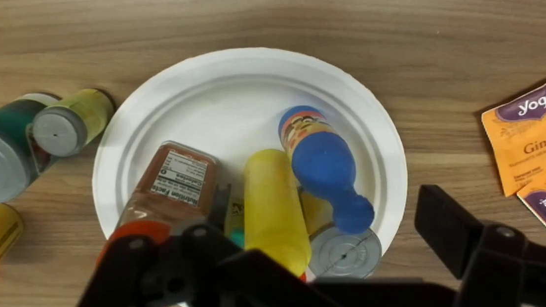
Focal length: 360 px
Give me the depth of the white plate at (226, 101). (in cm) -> approximately 23.8 cm
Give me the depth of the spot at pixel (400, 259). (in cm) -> approximately 30.6 cm
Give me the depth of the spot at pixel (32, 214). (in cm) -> approximately 27.1 cm
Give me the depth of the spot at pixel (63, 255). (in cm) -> approximately 28.7 cm
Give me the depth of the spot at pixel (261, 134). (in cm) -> approximately 25.1 cm
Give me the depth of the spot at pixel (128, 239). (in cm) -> approximately 10.6 cm
